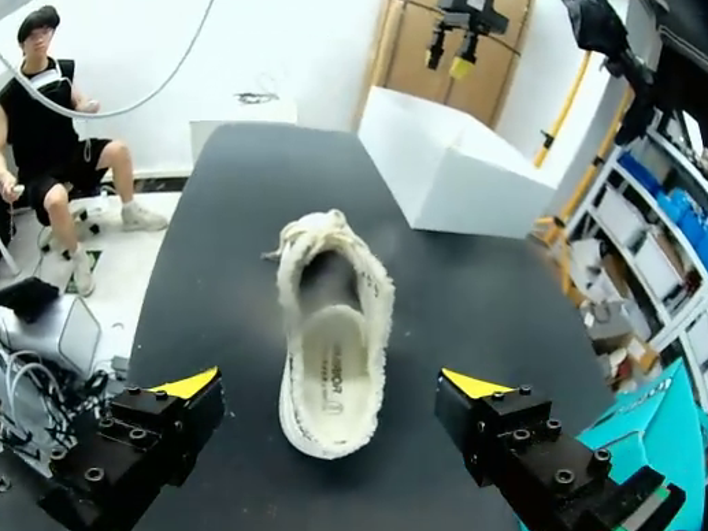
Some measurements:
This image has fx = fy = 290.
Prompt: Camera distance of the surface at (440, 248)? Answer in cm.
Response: 44.2

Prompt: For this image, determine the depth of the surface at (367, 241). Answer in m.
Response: 0.409

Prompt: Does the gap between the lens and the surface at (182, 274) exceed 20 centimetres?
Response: yes

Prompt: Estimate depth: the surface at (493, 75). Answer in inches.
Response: 47.1

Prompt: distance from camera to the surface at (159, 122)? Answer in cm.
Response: 117.1

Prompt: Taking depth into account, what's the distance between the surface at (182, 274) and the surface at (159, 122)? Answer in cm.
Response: 145.8

